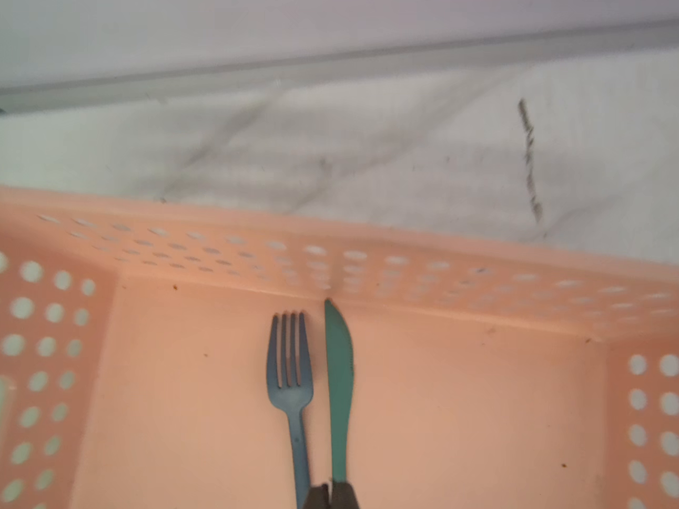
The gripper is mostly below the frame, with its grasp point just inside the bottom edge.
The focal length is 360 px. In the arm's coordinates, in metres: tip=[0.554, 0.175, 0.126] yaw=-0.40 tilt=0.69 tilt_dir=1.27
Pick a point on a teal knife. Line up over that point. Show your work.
Teal knife: at (338, 372)
Going straight down, the gripper lands at: (337, 447)
Offset right in the image ~ 0.001 m
Offset up in the image ~ 0.034 m
Image right, in the arm's axes = (cos(yaw), sin(yaw)) = (cos(-0.40), sin(-0.40)) = (0.921, -0.389)
Image up, in the arm's axes = (-sin(yaw), cos(yaw)) = (0.389, 0.921)
Move = offset right * image right + offset up * image up = 0.001 * (0.921, -0.389) + 0.034 * (0.389, 0.921) = (0.014, 0.031) m
New position = tip + move = (0.554, 0.175) + (0.014, 0.031) = (0.568, 0.206) m
Length of the move = sqrt(0.014**2 + 0.031**2) = 0.034 m
Lined up already (within 0.02 m)? 0.034 >= 0.02, so no
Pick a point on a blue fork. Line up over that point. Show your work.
Blue fork: at (289, 366)
Going straight down, the gripper lands at: (337, 447)
Offset right in the image ~ -0.023 m
Offset up in the image ~ 0.037 m
Image right, in the arm's axes = (cos(yaw), sin(yaw)) = (cos(-0.40), sin(-0.40)) = (0.921, -0.389)
Image up, in the arm's axes = (-sin(yaw), cos(yaw)) = (0.389, 0.921)
Move = offset right * image right + offset up * image up = -0.023 * (0.921, -0.389) + 0.037 * (0.389, 0.921) = (-0.007, 0.043) m
New position = tip + move = (0.554, 0.175) + (-0.007, 0.043) = (0.547, 0.218) m
Length of the move = sqrt((-0.007)**2 + 0.043**2) = 0.044 m
Lined up already (within 0.02 m)? 0.044 >= 0.02, so no
